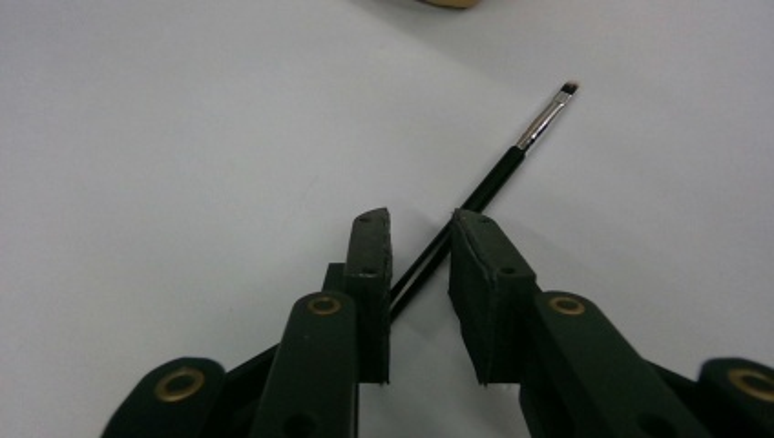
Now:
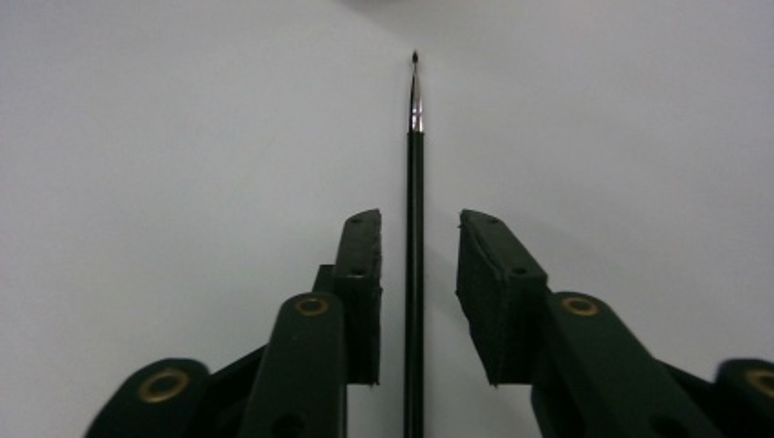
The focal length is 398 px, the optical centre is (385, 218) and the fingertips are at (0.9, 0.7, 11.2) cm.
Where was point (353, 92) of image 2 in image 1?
[390, 117]
